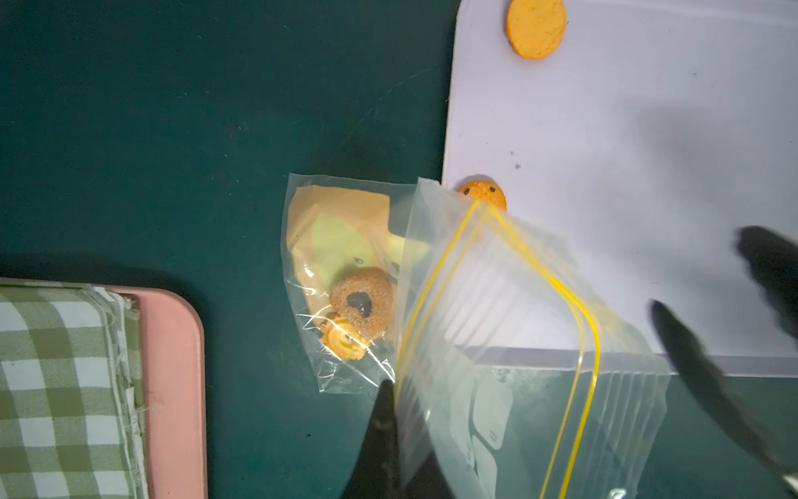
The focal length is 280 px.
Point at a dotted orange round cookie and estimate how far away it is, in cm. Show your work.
Position in the image: (536, 18)
Edge pixels: (506, 29), (565, 29)
Span in the image = 565 - 506 = 59 px
Real span: about 4.1 cm
Distance from the camera = focal length * real span / span in the image = 280 * 4.1 / 59 = 19.5 cm
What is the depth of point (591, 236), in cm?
22.1
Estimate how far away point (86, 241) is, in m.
0.21
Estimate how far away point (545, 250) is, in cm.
22.1
